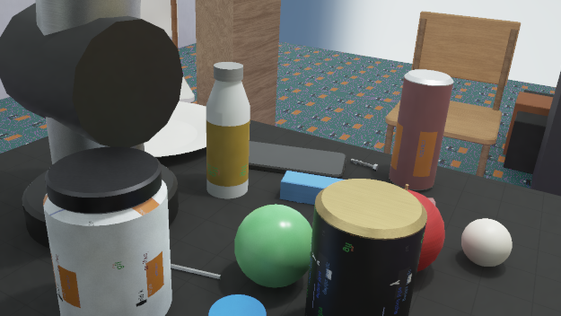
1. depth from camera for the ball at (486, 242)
Around 43.3 centimetres.
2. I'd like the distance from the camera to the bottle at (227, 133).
Around 51.2 centimetres.
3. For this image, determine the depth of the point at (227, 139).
Around 51.5 centimetres.
